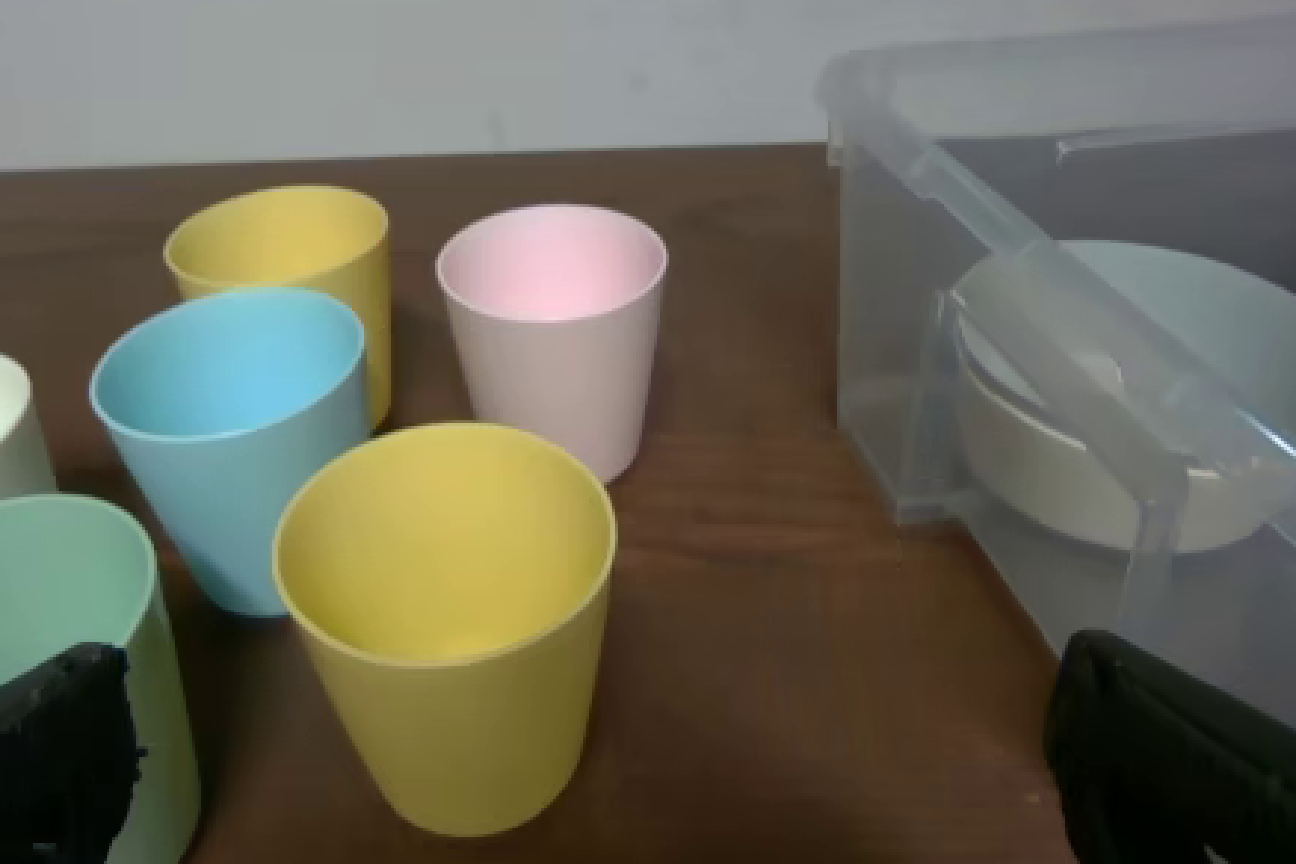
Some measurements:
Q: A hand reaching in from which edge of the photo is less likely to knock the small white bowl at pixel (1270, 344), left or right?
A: left
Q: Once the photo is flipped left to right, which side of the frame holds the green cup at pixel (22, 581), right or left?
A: right
